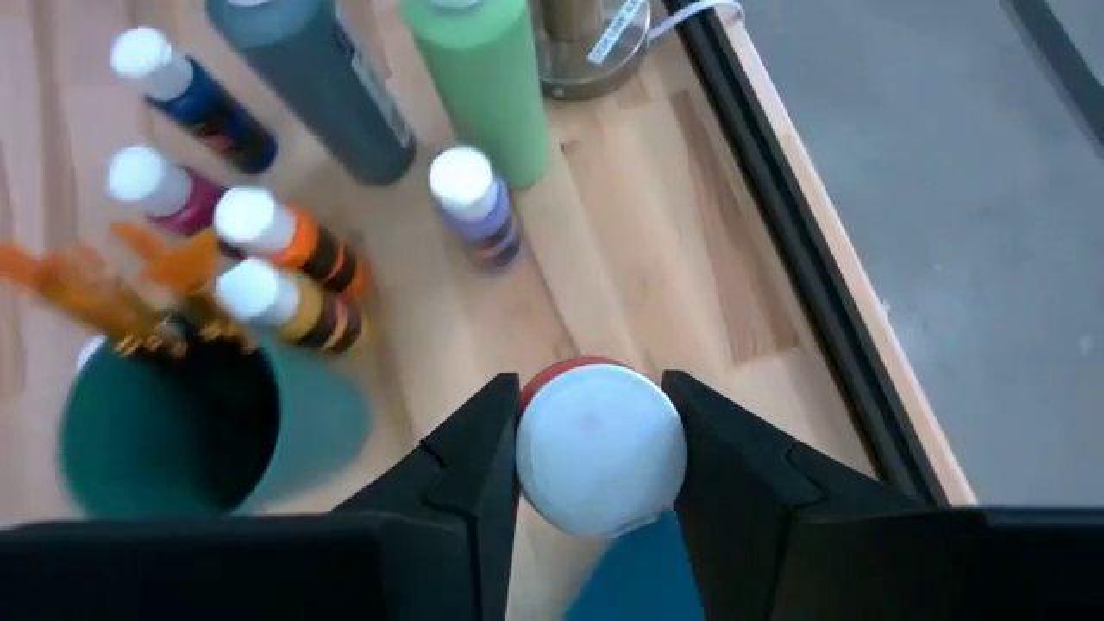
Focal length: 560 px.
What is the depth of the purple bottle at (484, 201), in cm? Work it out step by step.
Physical size ≈ 3.0 cm
Edge pixels: (450, 225), (504, 188)
Size in pixels = √((504 - 450)² + (225 - 188)²) = 65 px
Distance from the camera = focal length × physical size / size in pixels = 560 × 3.0 / 65 = 25.8 cm
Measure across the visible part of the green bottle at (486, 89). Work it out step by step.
Physical size ≈ 4.6 cm
Edge pixels: (439, 97), (538, 82)
Size in pixels = √((538 - 439)² + (97 - 82)²) = 100 px
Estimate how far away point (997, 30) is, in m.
1.264
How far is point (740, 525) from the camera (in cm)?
7.3
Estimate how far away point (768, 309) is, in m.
0.315
